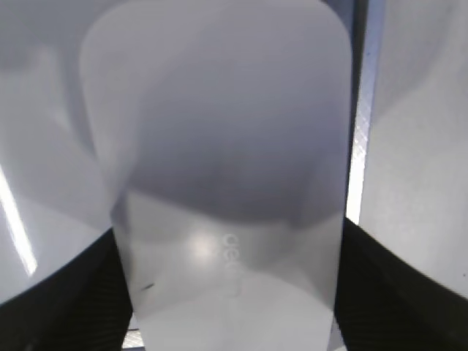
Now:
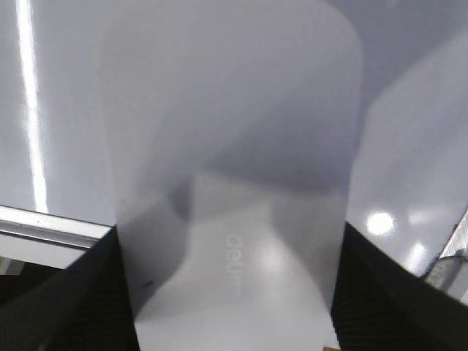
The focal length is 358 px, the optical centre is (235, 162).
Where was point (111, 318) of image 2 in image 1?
on the gripper
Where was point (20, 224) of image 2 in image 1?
out of view
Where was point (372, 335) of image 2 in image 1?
on the gripper
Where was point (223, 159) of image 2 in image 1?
out of view
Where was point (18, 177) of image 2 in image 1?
out of view
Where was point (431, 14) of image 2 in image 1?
out of view
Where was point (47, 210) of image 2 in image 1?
out of view
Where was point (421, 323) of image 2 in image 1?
on the gripper
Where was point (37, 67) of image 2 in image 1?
out of view
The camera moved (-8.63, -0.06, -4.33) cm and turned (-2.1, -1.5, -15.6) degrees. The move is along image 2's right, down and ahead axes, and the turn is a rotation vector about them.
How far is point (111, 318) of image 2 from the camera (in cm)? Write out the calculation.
Same point in image 1: it moves with the camera, so can't triangulate
Estimated depth ≈ 8.9 cm
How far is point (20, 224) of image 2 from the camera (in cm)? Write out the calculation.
Same point in image 1: out of view, so can't triangulate
Estimated depth ≈ 21.5 cm
